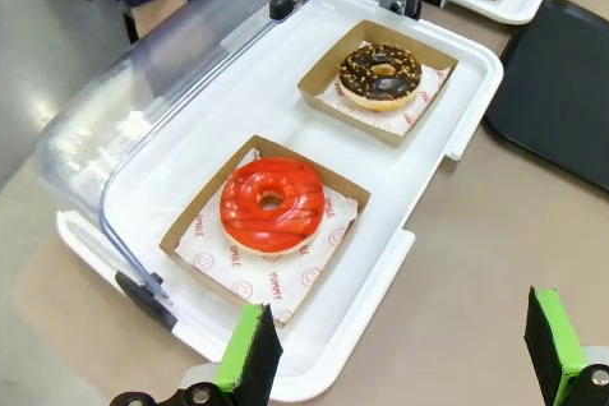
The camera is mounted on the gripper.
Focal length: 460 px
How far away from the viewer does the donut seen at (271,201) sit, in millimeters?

Approximately 399 millimeters

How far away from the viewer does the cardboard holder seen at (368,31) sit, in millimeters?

Approximately 548 millimeters

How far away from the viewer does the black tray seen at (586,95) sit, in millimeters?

Approximately 567 millimeters

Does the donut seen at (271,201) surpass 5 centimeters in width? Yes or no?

Yes

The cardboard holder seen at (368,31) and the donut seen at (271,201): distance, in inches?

Approximately 10.2 inches

